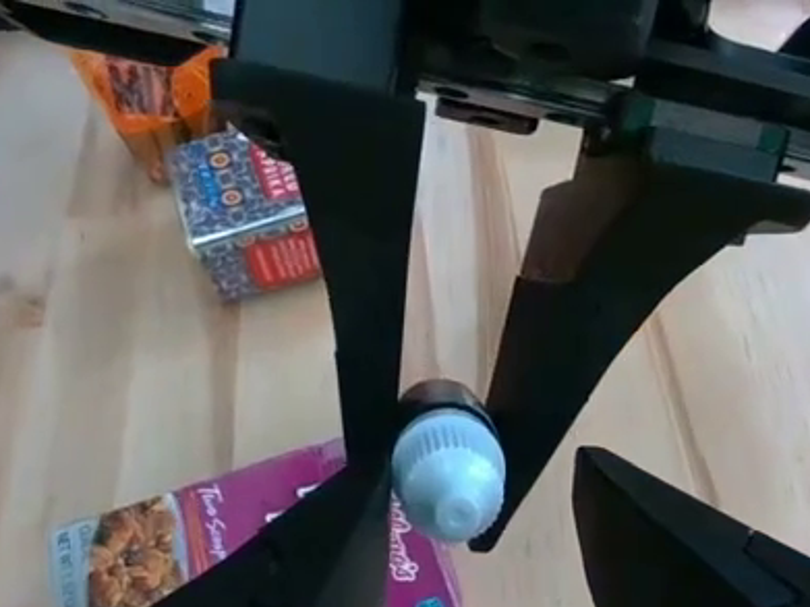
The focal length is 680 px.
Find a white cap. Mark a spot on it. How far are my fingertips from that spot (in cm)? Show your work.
Where the fingertips would meet: pixel (500, 484), depth: about 10.9 cm
White cap: pixel (448, 463), depth: about 9.8 cm
Ahead = object depth - fingertip depth = 9.8 - 10.9 = -1.1 cm
Right of the fingertips: about -0.9 cm
Down from the fingertips: about -0.5 cm
Total distance = sqrt(ahead^2 + right^2 + down^2) = sqrt((-1.1)^2 + (-0.9)^2 + (-0.5)^2) = 1.5 cm
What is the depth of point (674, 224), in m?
0.099
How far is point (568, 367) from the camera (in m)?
0.113
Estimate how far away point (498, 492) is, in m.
0.101
